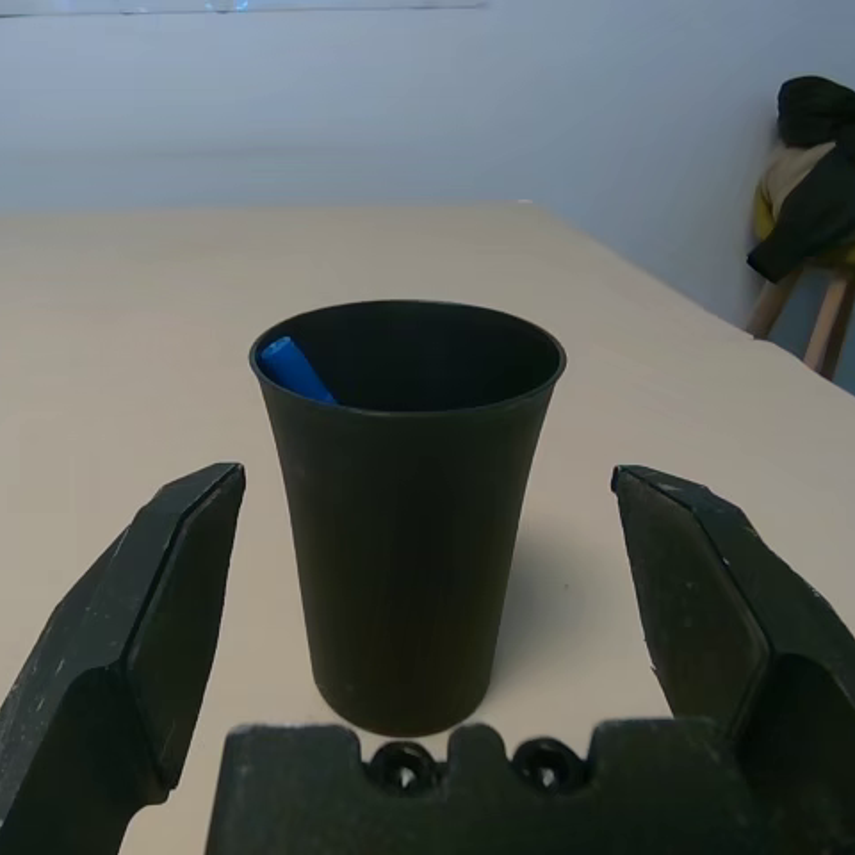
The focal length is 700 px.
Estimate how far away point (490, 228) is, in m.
0.87
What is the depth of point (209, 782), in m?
0.20
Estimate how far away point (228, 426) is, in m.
0.40
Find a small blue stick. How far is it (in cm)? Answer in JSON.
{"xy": [296, 374], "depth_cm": 18.3}
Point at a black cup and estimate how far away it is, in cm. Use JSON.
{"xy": [407, 506], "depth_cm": 16.8}
